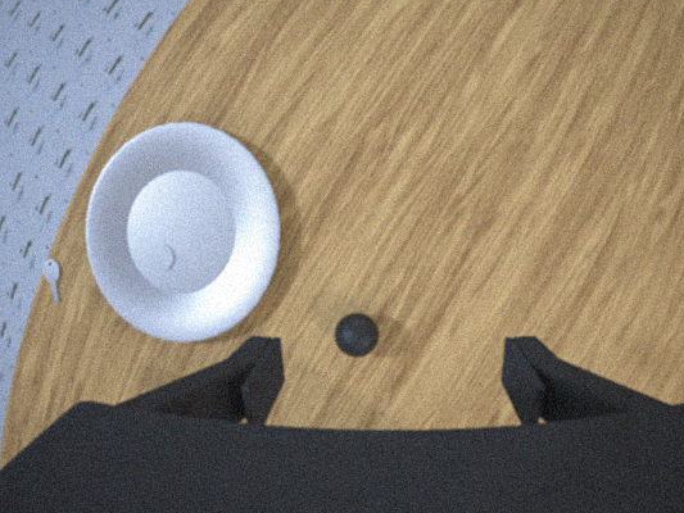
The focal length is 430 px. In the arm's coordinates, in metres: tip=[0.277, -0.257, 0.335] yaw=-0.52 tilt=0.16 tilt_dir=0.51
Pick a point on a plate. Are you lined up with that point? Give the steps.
Plate: at (191, 216)
Going straight down, the gripper lands at: (368, 270)
Offset right in the picture: about -0.166 m
Offset up in the picture: about 0.052 m
Picture right, in the arm's axes = (cos(yaw), sin(yaw)) = (cos(-0.52), sin(-0.52)) = (0.868, -0.497)
Picture up, in the arm's axes = (-sin(yaw), cos(yaw)) = (0.497, 0.868)
Move = offset right * picture right + offset up * picture up = -0.166 * (0.868, -0.497) + 0.052 * (0.497, 0.868) = (-0.118, 0.128) m
Goal = tip + move = (0.277, -0.257) + (-0.118, 0.128) = (0.159, -0.129) m
Distance to move = sqrt((-0.118)^2 + 0.128^2) = 0.174 m
Lined up (within 0.02 m)? 0.174 >= 0.02, so no
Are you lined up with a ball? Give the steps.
Ball: at (357, 335)
Going straight down, the gripper lands at: (368, 270)
Offset right in the picture: about -0.011 m
Offset up in the picture: about -0.050 m
Picture right, in the arm's axes = (cos(yaw), sin(yaw)) = (cos(-0.52), sin(-0.52)) = (0.868, -0.497)
Picture up, in the arm's axes = (-sin(yaw), cos(yaw)) = (0.497, 0.868)
Move = offset right * picture right + offset up * picture up = -0.011 * (0.868, -0.497) + (-0.050) * (0.497, 0.868) = (-0.034, -0.038) m
Goal = tip + move = (0.277, -0.257) + (-0.034, -0.038) = (0.243, -0.295) m
Distance to move = sqrt((-0.034)^2 + (-0.038)^2) = 0.051 m
Lined up (within 0.02 m)? 0.051 >= 0.02, so no
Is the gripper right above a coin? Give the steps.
Coin: at (162, 257)
Going straight down, the gripper lands at: (368, 270)
Offset right in the picture: about -0.198 m
Offset up in the picture: about 0.014 m
Picture right, in the arm's axes = (cos(yaw), sin(yaw)) = (cos(-0.52), sin(-0.52)) = (0.868, -0.497)
Picture up, in the arm's axes = (-sin(yaw), cos(yaw)) = (0.497, 0.868)
Move = offset right * picture right + offset up * picture up = -0.198 * (0.868, -0.497) + 0.014 * (0.497, 0.868) = (-0.165, 0.111) m
Goal = tip + move = (0.277, -0.257) + (-0.165, 0.111) = (0.112, -0.146) m
Distance to move = sqrt((-0.165)^2 + 0.111^2) = 0.199 m
Lined up (within 0.02 m)? 0.199 >= 0.02, so no
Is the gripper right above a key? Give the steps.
Key: at (53, 276)
Going straight down, the gripper lands at: (368, 270)
Offset right in the picture: about -0.345 m
Offset up in the picture: about -0.006 m
Picture right, in the arm's axes = (cos(yaw), sin(yaw)) = (cos(-0.52), sin(-0.52)) = (0.868, -0.497)
Picture up, in the arm's axes = (-sin(yaw), cos(yaw)) = (0.497, 0.868)
Move = offset right * picture right + offset up * picture up = -0.345 * (0.868, -0.497) + (-0.006) * (0.497, 0.868) = (-0.302, 0.166) m
Goal = tip + move = (0.277, -0.257) + (-0.302, 0.166) = (-0.025, -0.091) m
Distance to move = sqrt((-0.302)^2 + 0.166^2) = 0.345 m
Lined up (within 0.02 m)? 0.345 >= 0.02, so no
